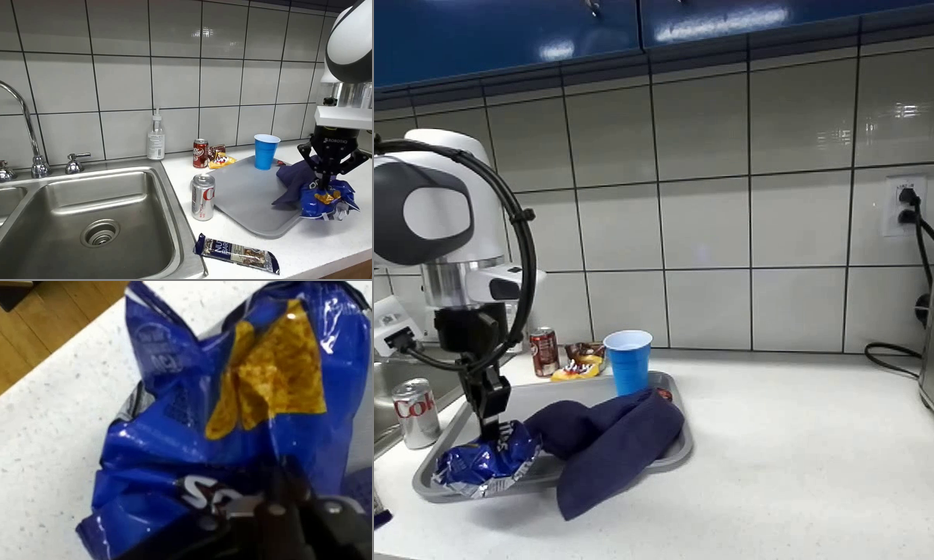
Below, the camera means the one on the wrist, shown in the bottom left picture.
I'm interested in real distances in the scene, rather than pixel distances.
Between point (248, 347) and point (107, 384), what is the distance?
0.440 feet

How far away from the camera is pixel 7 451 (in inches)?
11.17

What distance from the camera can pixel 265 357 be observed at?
0.15 m

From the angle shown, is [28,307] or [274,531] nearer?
[274,531]

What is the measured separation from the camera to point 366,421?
277mm

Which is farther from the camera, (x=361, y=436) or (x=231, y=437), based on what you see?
(x=361, y=436)

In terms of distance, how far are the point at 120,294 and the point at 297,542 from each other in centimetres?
103.9

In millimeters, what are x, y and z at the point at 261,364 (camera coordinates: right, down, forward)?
(23, -17, 152)

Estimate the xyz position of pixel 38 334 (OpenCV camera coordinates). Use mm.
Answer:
(-329, -193, 1107)

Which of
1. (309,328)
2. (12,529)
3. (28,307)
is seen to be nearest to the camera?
(309,328)

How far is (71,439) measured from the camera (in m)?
0.28

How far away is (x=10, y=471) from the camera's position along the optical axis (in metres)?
0.29

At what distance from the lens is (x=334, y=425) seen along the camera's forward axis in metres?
0.16

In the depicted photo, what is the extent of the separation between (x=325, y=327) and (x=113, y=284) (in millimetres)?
979

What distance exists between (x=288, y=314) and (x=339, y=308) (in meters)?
0.02

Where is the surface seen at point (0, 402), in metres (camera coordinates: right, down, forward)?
(-0.104, -0.010, 0.276)

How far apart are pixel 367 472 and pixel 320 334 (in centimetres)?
14.3

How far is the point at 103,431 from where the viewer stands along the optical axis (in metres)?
0.28

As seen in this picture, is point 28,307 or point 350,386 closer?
point 350,386

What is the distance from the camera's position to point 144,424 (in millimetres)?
165

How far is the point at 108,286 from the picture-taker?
1.08 m

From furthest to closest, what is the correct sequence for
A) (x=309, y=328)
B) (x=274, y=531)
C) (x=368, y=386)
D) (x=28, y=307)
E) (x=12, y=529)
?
(x=28, y=307) > (x=12, y=529) > (x=368, y=386) > (x=309, y=328) > (x=274, y=531)

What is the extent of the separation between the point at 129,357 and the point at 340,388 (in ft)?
0.46
